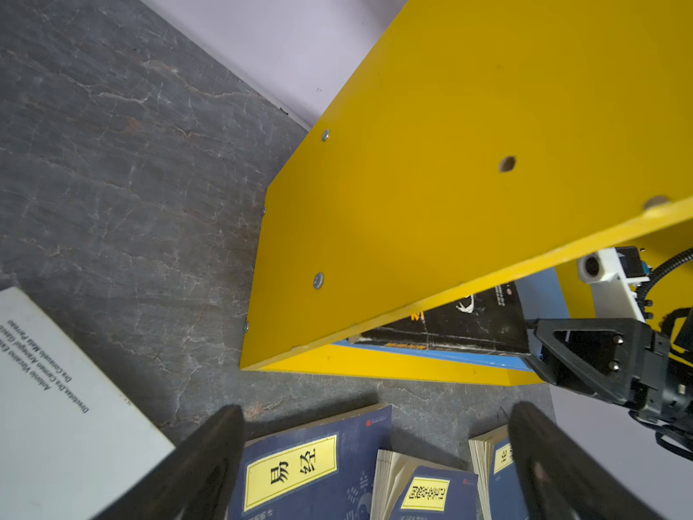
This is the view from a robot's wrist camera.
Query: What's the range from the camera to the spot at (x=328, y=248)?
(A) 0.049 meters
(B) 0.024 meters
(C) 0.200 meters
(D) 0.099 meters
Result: (C)
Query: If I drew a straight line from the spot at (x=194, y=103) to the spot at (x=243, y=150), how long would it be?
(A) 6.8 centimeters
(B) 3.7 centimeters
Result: (A)
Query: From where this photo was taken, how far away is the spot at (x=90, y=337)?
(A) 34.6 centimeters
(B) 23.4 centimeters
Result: (B)
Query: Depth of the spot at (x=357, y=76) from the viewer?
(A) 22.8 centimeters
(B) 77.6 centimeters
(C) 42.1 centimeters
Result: (A)
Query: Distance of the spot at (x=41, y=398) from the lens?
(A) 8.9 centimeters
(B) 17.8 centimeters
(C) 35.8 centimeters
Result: (B)
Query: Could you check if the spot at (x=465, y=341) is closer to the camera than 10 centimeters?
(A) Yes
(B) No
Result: (B)
